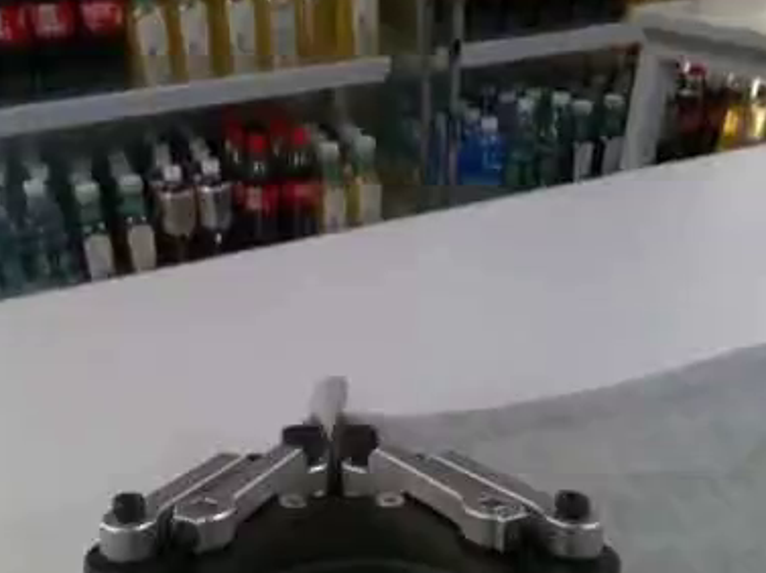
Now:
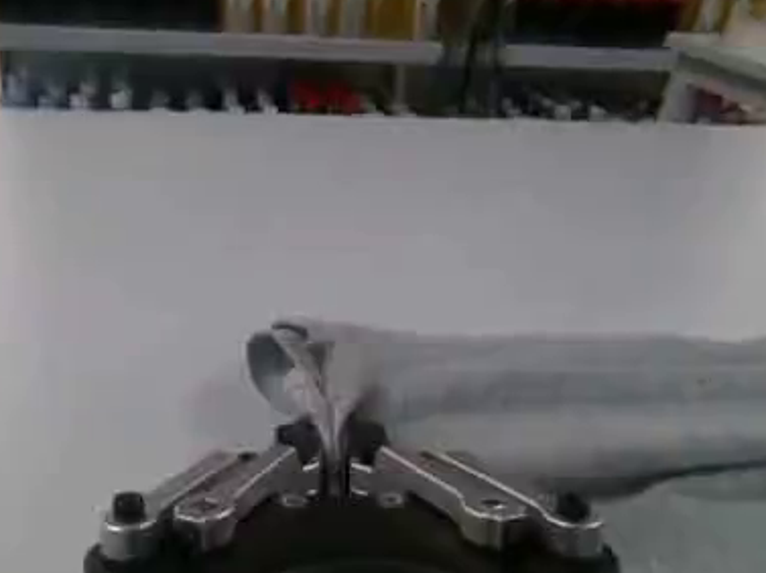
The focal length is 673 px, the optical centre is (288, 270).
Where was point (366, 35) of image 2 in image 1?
[303, 61]
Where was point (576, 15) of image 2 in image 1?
[525, 1]
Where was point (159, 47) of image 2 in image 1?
[71, 119]
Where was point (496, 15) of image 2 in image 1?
[442, 16]
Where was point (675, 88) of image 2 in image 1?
[646, 65]
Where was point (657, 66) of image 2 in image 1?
[619, 39]
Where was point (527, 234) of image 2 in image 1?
[740, 452]
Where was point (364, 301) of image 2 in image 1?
out of view
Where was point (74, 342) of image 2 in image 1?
out of view
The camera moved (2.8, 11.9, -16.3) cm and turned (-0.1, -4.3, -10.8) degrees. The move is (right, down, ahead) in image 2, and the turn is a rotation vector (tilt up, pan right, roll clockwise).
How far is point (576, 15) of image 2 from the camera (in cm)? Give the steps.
In image 1: (525, 1)
Lens distortion: small
Without the rotation = (525, 1) rotated by (0.1, 4.3, 10.8) degrees = (632, 46)
Shift in x = 632 − 576 = 56 px
Pixels from centre = 632 − 288 = 344 px
Depth = (focal length × move right − pixels from centre × move ahead) / shift = (673 × 2.8 − 344 × (-16.3)) / 56 = (1884.4 − (-5607.2)) / 56 = 7491.6 / 56 = 133.8 cm
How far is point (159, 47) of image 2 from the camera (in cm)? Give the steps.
In image 1: (71, 119)
Lens distortion: small
Without the rotation = (71, 119) rotated by (0.1, 4.3, 10.8) degrees = (157, 88)
Shift in y = 88 − 47 = 41 px
Pixels from centre = 88 − 270 = -182 px
Depth = (focal length × move down − pixels from centre × move ahead) / shift = (673 × 11.9 − (-182) × (-16.3)) / 41 = (8008.7 − 2966.6) / 41 = 5042.1 / 41 = 123.0 cm
